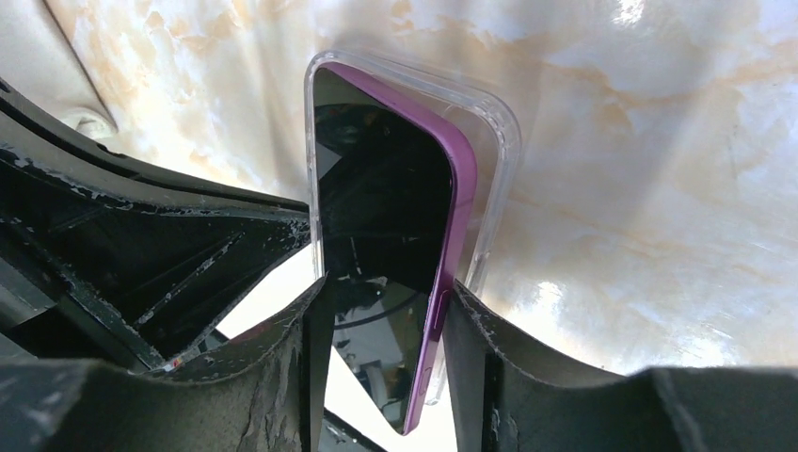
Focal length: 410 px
What is the separation between the fingertips and the phone at (394, 165)?
a) 4.6 cm b) 1.6 cm c) 2.7 cm d) 7.9 cm
=> a)
